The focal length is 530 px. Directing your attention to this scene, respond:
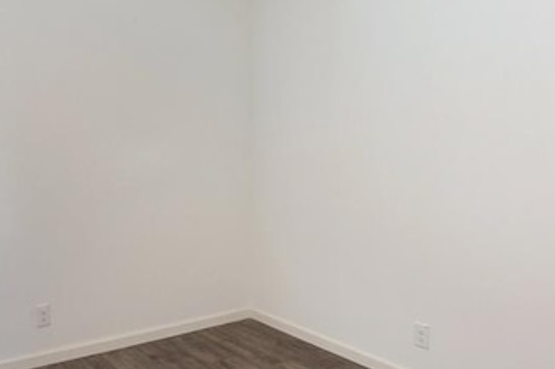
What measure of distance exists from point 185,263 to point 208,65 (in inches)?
56.6

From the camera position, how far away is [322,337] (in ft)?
11.8

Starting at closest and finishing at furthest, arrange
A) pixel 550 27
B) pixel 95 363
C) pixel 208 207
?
pixel 550 27 → pixel 95 363 → pixel 208 207

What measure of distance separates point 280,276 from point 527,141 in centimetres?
194

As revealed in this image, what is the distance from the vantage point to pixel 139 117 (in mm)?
3444

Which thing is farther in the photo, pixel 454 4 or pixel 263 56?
pixel 263 56

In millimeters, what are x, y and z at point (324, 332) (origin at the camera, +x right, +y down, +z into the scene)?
(289, 973, 3585)

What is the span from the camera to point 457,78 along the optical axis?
2823 millimetres

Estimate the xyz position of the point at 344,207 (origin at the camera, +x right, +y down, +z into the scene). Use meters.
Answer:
(0.41, 0.14, 3.43)

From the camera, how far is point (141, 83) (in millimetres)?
3441

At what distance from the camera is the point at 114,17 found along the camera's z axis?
10.8ft

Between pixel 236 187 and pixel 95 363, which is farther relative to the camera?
pixel 236 187

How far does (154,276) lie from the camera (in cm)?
359

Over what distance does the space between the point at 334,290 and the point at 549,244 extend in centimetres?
136

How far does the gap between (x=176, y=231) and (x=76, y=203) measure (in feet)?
2.50

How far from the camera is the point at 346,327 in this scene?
11.3ft

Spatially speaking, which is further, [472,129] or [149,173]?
[149,173]

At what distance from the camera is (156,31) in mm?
3501

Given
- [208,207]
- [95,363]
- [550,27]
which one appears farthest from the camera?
[208,207]

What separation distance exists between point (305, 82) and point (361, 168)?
746 mm

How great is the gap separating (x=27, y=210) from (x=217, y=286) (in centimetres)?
152

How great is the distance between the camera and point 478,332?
279 cm

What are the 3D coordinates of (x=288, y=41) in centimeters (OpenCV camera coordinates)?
(6, -101, 374)
